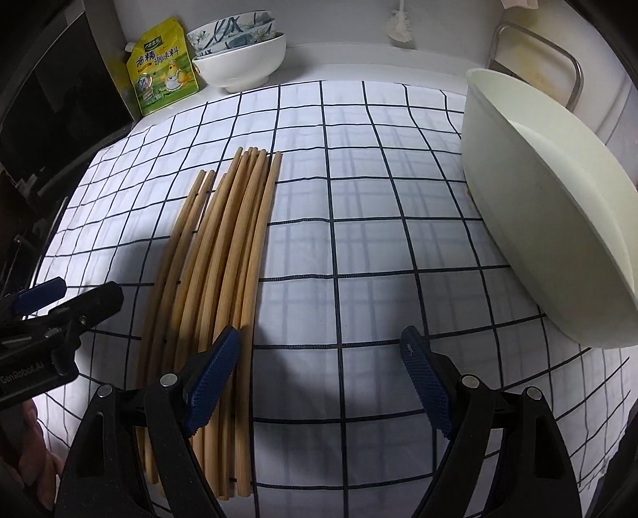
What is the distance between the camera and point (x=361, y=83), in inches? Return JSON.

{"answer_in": 8}

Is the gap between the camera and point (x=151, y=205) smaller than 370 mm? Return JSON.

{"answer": true}

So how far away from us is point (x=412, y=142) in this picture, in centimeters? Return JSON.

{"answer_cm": 19}

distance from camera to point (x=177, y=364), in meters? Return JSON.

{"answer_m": 0.11}

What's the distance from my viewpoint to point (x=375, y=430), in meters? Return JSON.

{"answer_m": 0.10}

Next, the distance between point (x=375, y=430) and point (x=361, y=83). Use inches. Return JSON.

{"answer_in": 12}

